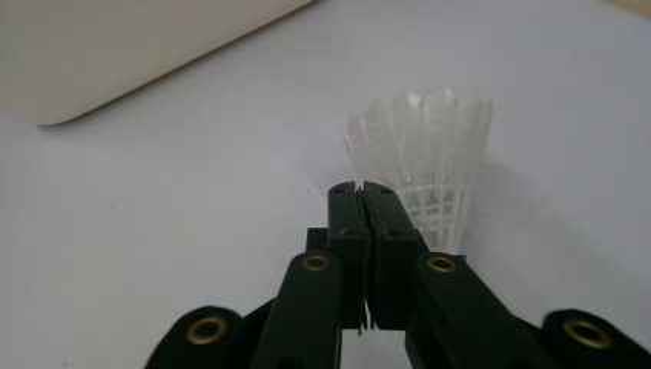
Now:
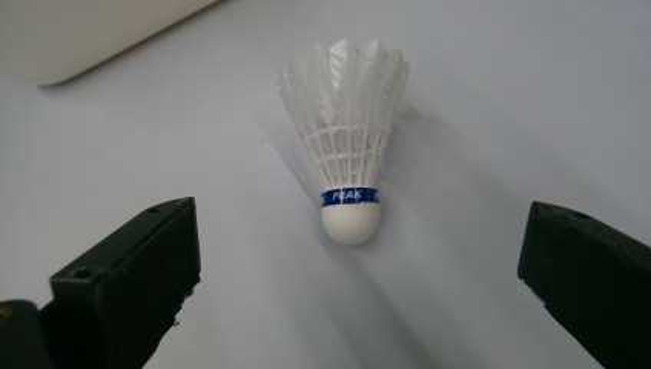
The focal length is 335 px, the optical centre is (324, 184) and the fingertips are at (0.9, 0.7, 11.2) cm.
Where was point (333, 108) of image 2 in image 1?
[425, 164]
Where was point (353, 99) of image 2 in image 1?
[449, 154]
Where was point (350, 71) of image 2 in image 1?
[448, 123]
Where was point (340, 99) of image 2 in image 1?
[433, 154]
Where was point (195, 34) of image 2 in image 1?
[219, 72]
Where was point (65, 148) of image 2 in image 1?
[71, 198]
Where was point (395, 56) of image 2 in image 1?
[488, 107]
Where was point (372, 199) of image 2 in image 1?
[458, 264]
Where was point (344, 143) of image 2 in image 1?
[436, 204]
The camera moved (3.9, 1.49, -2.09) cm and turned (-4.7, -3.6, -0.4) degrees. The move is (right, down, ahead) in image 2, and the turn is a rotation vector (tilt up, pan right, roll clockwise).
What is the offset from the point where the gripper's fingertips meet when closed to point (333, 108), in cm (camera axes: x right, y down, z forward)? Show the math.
Same point in image 1: (425, 164)
Lens distortion: small
Without the rotation = (425, 164) rotated by (4.7, 3.6, 0.4) degrees = (450, 136)
Disparity in x = 450 - 333 = 117 px
Pixels from centre = 450 - 324 = 126 px
Depth = (focal length * move right - pixels from centre * move ahead) / disparity = (335 * 3.9 - 126 * (-2.09)) / 117 = (1306.5 - (-263.34)) / 117 = 1569.84 / 117 = 13.4 cm
Right of the camera = (x - centre x) * depth / focal length = (333 - 324) * 13.4 / 335 = 0.4 cm
Down from the camera = (y - centre y) * depth / focal length = (108 - 184) * 13.4 / 335 = -3.0 cm
Offset = (right, down, depth) - fingertips = (0.4, -3.0, 13.4) - (0.9, 0.7, 11.2) = (-0.5, -3.7, 2.2) cm
Between the fingers? no
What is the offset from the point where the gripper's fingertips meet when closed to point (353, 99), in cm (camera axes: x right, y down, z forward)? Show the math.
Same point in image 1: (449, 154)
Lens distortion: small
Without the rotation = (449, 154) rotated by (4.7, 3.6, 0.4) degrees = (475, 126)
Disparity in x = 475 - 353 = 122 px
Pixels from centre = 475 - 324 = 151 px
Depth = (focal length * move right - pixels from centre * move ahead) / disparity = (335 * 3.9 - 151 * (-2.09)) / 122 = (1306.5 - (-315.59)) / 122 = 1622.09 / 122 = 13.3 cm
Right of the camera = (x - centre x) * depth / focal length = (353 - 324) * 13.3 / 335 = 1.2 cm
Down from the camera = (y - centre y) * depth / focal length = (99 - 184) * 13.3 / 335 = -3.4 cm
Offset = (right, down, depth) - fingertips = (1.2, -3.4, 13.3) - (0.9, 0.7, 11.2) = (0.3, -4.1, 2.1) cm
Between the fingers? no
